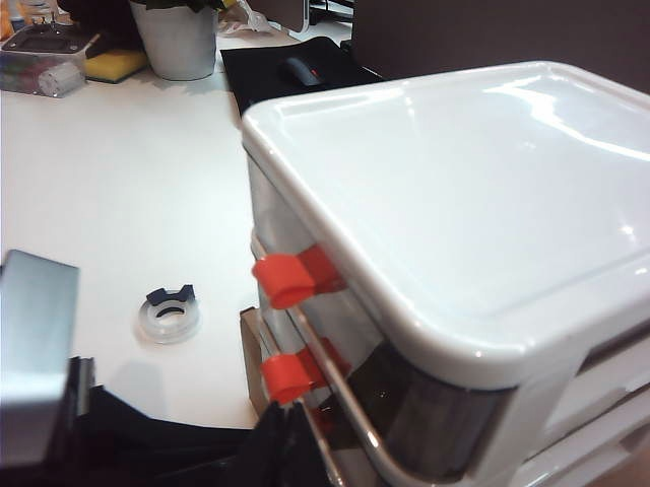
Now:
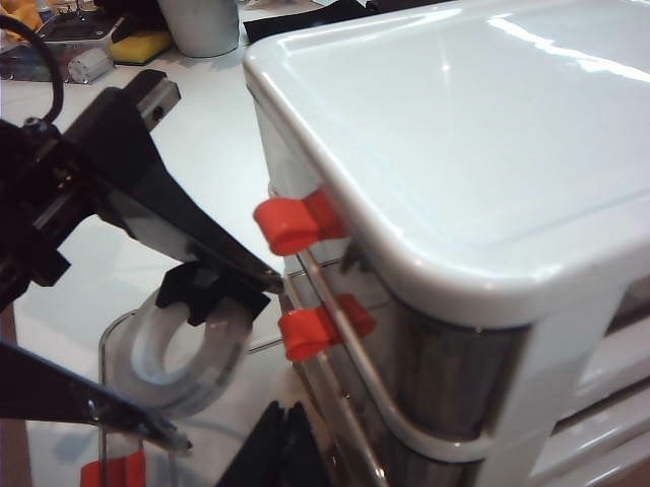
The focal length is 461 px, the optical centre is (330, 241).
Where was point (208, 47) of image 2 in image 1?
[184, 71]
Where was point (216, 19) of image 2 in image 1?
[194, 46]
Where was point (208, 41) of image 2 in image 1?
[184, 65]
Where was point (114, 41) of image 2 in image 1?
[88, 56]
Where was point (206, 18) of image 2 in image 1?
[184, 44]
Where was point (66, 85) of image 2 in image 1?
[35, 97]
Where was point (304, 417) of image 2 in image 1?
on the gripper
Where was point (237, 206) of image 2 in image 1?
[206, 232]
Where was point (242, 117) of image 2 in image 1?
[215, 143]
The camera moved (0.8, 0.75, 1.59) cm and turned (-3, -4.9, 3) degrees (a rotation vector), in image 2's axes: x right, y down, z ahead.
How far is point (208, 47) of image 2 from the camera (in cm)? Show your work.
In image 1: (184, 71)
Lens distortion: small
Without the rotation = (184, 71) rotated by (3, 4.9, -3) degrees = (215, 54)
Parallax in x = 215 - 208 = 7 px, too small to triangulate
Estimated depth ≈ 83.6 cm
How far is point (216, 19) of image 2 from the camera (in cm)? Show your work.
In image 1: (194, 46)
Lens distortion: small
Without the rotation = (194, 46) rotated by (3, 4.9, -3) degrees = (223, 28)
Parallax in y = 28 - 19 = 9 px, too small to triangulate
Estimated depth ≈ 80.8 cm
